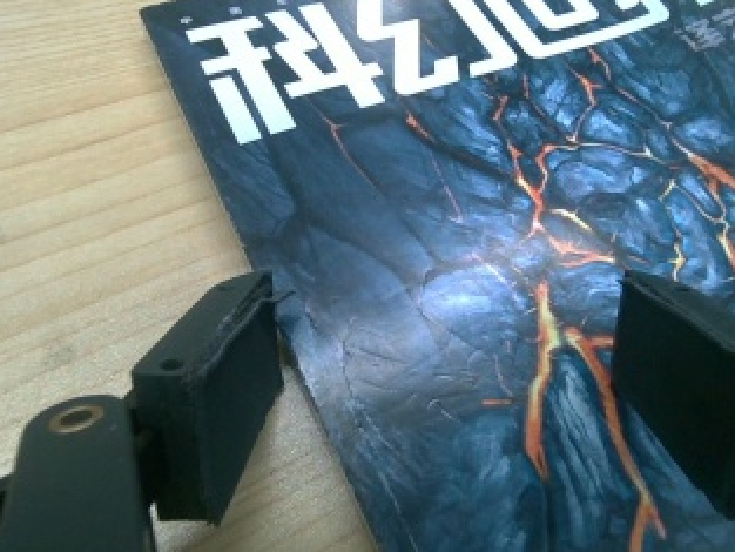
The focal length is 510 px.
> Camera-to-point (416, 431) range? I need it in centimetres. Answer in a sentence.
Its depth is about 9.7 centimeters.
> Can you tell me which is farther away, point (569, 85) or point (120, 238)? Answer in a sentence.
Point (569, 85) is further away.
> Can you tell how far point (703, 327) is from the camera? I need it in centimetres. Answer in a sentence.
Its depth is about 7.0 centimeters.
> Please estimate how far point (15, 508) lies from point (381, 438). I need it in centimetres. Answer in a sentence.
The distance is about 6.0 centimeters.
> Report the point-to-point distance between point (416, 431) and point (24, 344). I need it in centimetres. Tell me briefly.
roughly 8.0 centimeters
> Judging from the image, how far is point (120, 238) from point (703, 327)? I need it in centimetres. Tell me briefly.
Looks like 11.4 centimeters.
